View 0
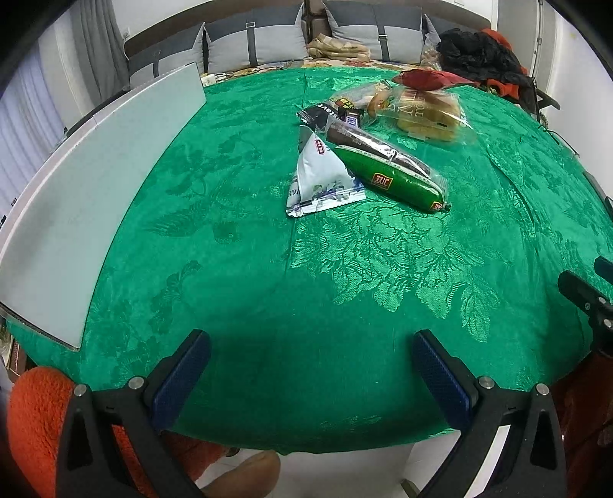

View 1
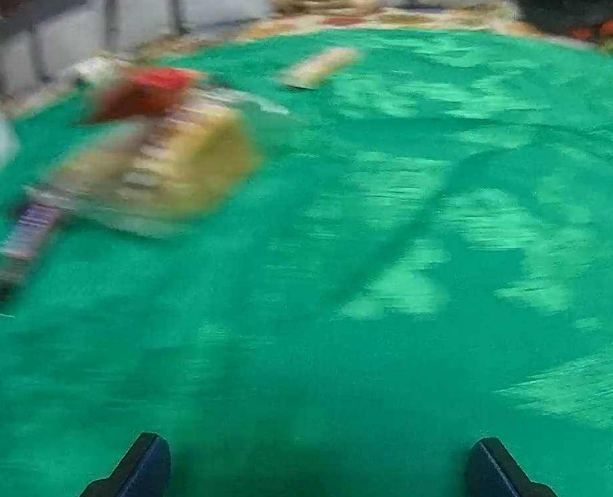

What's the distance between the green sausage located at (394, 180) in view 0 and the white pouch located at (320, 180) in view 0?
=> 5.5 cm
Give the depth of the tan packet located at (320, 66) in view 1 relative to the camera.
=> 35.0 cm
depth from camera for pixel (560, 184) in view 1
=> 20.1 cm
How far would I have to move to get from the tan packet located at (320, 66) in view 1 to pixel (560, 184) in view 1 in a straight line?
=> 23.5 cm
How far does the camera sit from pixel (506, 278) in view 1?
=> 15.5 cm
